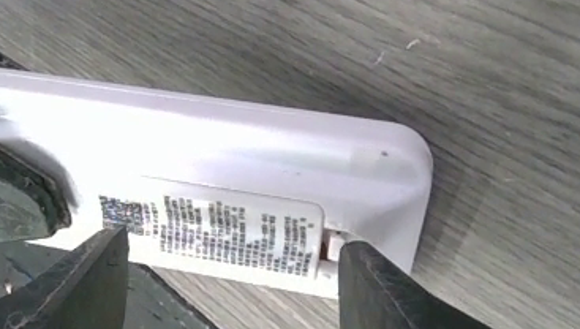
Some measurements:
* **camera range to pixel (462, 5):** 15cm
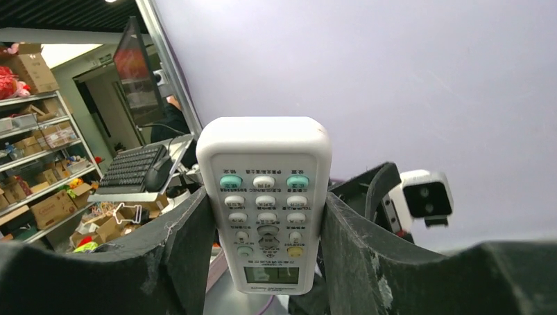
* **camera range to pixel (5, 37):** 348cm
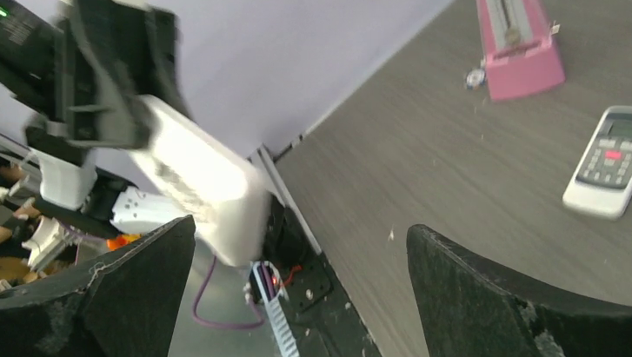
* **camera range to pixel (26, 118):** 63cm
